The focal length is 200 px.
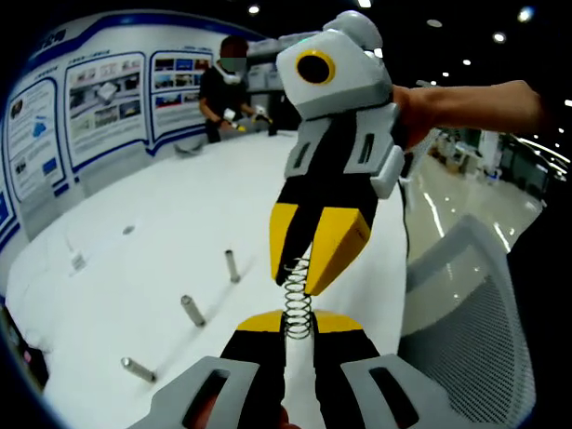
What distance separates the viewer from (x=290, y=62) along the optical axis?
0.105 meters

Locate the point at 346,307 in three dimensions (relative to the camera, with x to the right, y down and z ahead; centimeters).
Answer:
(8.4, 13.0, 24.6)

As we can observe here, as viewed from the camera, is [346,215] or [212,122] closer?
[346,215]

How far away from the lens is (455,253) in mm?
219

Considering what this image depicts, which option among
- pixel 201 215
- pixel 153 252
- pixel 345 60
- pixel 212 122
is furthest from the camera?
pixel 212 122

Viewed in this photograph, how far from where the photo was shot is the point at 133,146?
2.561 feet

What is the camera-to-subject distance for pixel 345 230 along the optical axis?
0.091 m

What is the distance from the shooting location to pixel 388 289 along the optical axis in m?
0.266

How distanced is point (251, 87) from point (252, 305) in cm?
292.1

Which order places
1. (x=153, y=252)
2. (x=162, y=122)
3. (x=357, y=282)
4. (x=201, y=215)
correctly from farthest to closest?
(x=162, y=122)
(x=201, y=215)
(x=153, y=252)
(x=357, y=282)

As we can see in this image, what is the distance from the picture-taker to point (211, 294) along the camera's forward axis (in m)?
0.262

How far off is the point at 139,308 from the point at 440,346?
0.437m

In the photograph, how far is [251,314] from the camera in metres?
0.238

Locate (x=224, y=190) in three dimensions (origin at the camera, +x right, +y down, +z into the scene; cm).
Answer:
(-18.5, -7.3, 57.3)

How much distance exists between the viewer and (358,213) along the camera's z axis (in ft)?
0.299

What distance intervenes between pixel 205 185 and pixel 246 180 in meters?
0.142

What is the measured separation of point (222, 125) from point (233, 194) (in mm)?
984

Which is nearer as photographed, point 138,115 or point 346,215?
point 346,215

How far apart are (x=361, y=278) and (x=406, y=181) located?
2.711 ft

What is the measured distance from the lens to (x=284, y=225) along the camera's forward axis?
0.380 feet

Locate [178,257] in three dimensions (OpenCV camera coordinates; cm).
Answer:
(-20.3, 7.9, 32.5)

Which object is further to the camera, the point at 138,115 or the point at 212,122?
the point at 138,115

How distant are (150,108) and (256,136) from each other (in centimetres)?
137.2
